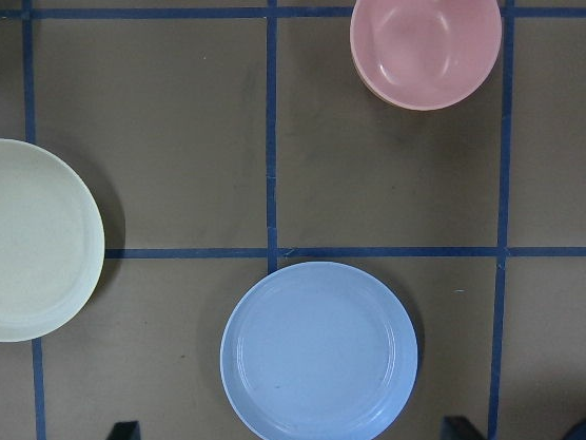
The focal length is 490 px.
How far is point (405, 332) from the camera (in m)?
0.502
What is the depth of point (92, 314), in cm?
51.5
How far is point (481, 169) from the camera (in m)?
0.503
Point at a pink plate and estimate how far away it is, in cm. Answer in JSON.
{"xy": [423, 53], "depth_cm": 48.4}
